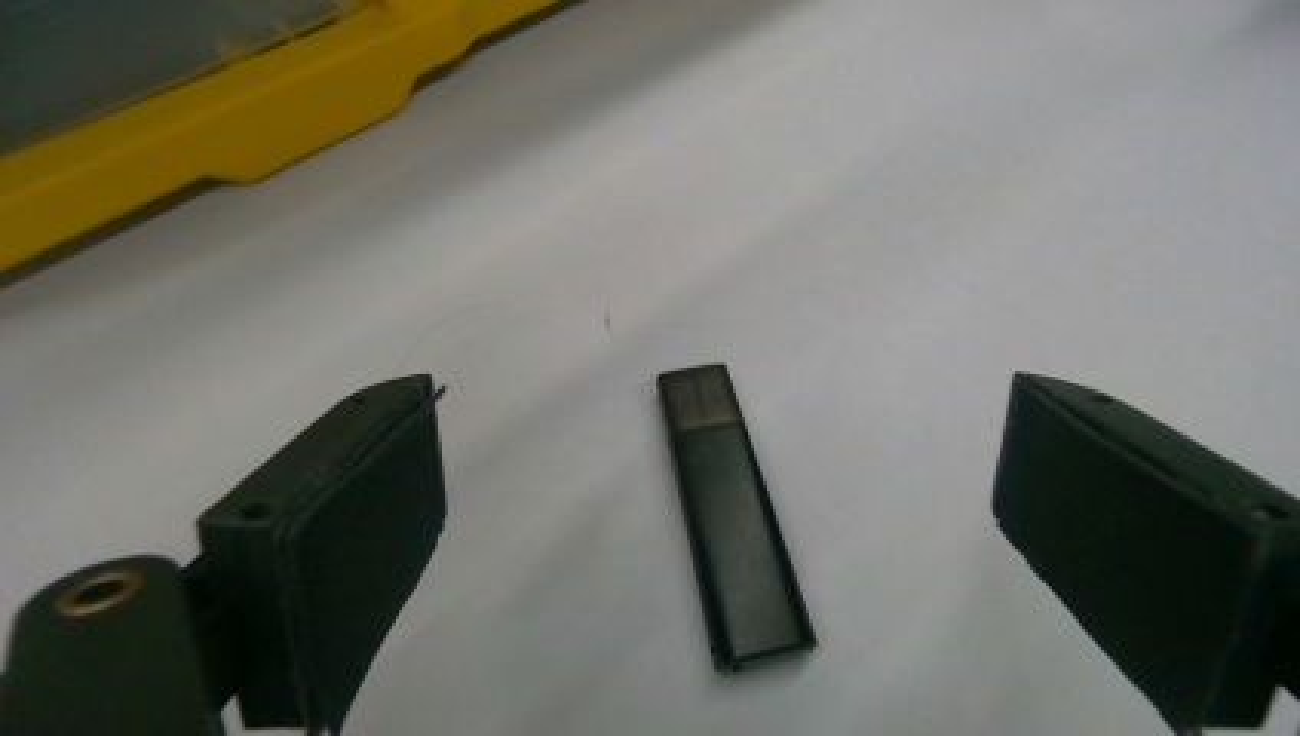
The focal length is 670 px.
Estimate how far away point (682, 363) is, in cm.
15.6
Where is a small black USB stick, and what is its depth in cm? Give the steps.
Pixel: (734, 513)
Edge pixels: (684, 370), (765, 656)
Size in the image = sqrt((765 - 684)^2 + (656 - 370)^2) = 297 px
True size: about 5.9 cm
Depth = focal length * true size / size in the image = 670 * 5.9 / 297 = 13.3 cm
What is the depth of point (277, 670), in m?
0.061
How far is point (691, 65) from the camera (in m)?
0.217
